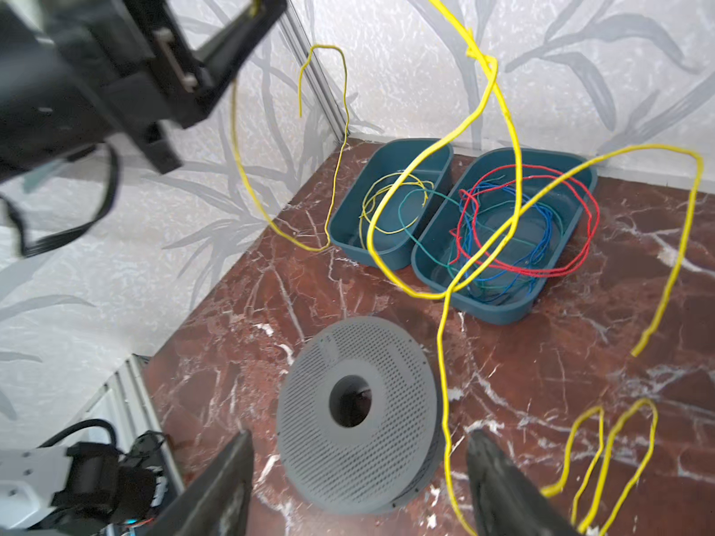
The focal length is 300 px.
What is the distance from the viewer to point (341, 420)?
14.49 inches

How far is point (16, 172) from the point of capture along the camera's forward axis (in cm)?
14.6

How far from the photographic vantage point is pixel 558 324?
1.198 feet

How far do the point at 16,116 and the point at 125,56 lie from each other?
58 millimetres

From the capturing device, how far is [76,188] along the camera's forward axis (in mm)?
527

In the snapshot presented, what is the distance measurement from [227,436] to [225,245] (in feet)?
1.391

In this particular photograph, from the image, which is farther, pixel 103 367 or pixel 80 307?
pixel 103 367

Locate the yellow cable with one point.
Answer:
(442, 371)

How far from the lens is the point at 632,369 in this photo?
0.315m

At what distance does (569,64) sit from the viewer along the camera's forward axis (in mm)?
411

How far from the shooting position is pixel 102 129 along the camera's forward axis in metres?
0.148

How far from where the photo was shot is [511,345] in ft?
1.223

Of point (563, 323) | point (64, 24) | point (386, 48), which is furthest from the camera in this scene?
point (386, 48)

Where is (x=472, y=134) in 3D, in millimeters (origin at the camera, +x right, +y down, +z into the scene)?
(223, -243, 590)

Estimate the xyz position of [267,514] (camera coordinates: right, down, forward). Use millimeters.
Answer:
(-115, 296, 384)

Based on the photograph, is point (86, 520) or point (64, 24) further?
point (86, 520)

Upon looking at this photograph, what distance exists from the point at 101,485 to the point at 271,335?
0.894ft

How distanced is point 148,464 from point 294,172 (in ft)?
2.125
